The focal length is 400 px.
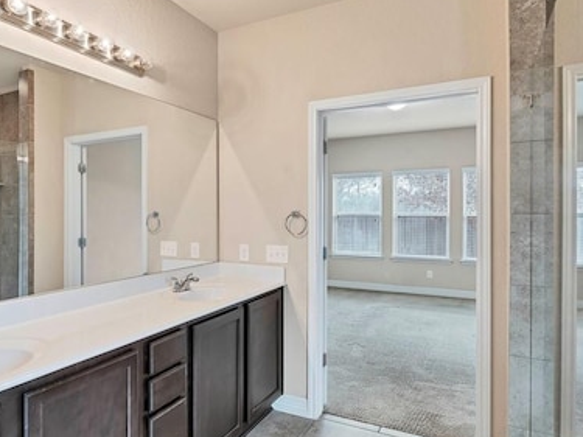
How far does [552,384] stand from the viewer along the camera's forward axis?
1.80 metres

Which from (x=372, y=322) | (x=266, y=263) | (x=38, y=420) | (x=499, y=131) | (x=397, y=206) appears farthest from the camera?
(x=397, y=206)

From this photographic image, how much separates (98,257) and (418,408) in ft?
7.88

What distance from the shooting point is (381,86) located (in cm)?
257

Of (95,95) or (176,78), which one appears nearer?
(95,95)

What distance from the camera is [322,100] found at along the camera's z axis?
8.82 ft

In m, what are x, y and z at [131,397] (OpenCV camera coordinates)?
(-0.64, 0.70, 1.49)

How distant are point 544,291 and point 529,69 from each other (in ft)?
3.39

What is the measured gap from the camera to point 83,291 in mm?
1881

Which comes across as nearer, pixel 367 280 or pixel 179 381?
pixel 179 381

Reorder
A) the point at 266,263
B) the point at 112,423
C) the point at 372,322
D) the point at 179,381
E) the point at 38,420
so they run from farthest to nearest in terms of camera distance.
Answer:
the point at 372,322, the point at 266,263, the point at 179,381, the point at 112,423, the point at 38,420

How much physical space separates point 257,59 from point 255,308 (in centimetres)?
177

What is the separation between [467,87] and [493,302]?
3.95ft

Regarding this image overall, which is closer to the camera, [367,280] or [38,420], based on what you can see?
[38,420]

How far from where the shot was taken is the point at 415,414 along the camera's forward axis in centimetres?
285

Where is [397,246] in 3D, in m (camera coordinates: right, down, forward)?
(1.77, 0.48, 7.23)

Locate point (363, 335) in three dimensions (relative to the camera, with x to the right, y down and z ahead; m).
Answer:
(0.77, 1.32, 4.66)

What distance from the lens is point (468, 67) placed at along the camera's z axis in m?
2.38

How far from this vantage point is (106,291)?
2027 millimetres

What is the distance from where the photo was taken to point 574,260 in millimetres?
1619

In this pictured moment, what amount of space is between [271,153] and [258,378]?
1.51 metres

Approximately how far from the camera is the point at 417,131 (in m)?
6.97

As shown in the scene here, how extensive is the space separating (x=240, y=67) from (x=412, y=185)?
4.90m
